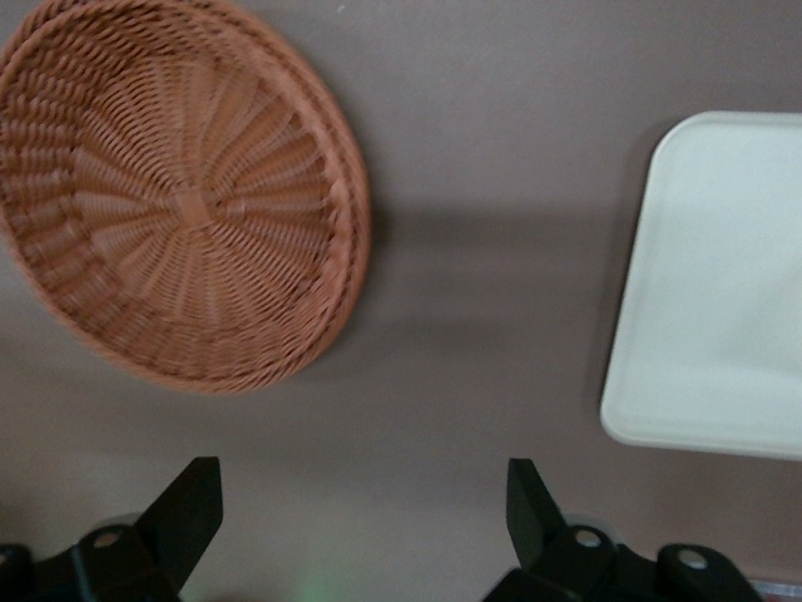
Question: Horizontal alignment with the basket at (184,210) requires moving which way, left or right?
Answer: Left.

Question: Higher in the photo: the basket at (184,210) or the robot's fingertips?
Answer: The basket at (184,210).

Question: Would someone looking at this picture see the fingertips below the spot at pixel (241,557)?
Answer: No.

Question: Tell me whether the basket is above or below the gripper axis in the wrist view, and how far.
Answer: 0.09 meters up.

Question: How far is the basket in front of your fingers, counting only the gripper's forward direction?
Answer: Roughly 0.25 meters.

